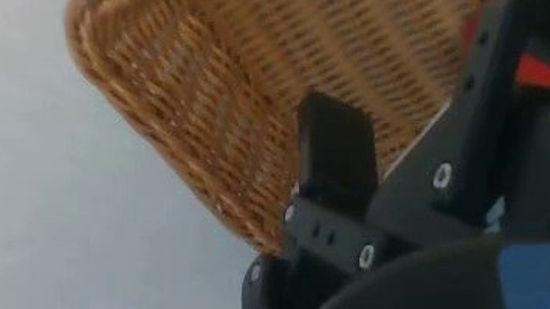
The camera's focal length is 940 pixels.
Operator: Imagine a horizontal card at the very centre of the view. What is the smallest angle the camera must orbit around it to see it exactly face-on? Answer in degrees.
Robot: 43
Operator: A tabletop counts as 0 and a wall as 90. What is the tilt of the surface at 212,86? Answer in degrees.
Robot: 67
